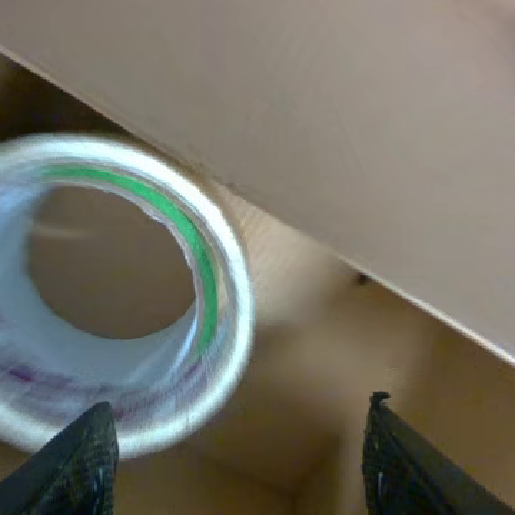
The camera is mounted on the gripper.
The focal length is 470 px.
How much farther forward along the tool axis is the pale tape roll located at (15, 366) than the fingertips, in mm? 58 mm
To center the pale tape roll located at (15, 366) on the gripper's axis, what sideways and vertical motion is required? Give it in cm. Left 8.0 cm and down 3.1 cm
